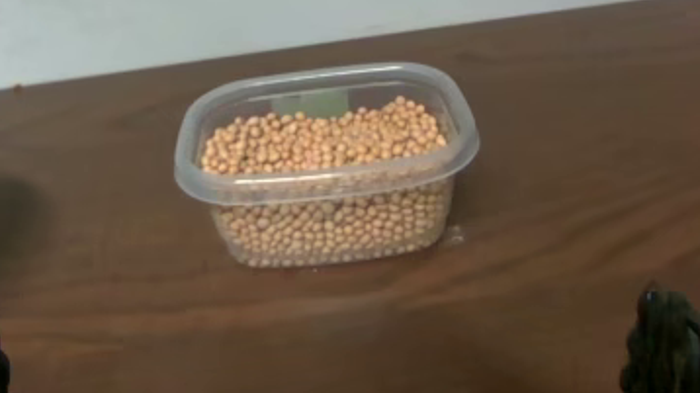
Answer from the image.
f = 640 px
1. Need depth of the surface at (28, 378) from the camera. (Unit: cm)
31.3 cm or so.
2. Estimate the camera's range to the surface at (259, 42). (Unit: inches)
23.3 in.
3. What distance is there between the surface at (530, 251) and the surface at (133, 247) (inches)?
I get 9.2 in.
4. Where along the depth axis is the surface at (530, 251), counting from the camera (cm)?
Depth: 35.5 cm.
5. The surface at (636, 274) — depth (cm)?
That's 33.3 cm.
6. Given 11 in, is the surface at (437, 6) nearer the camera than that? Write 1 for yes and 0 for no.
0
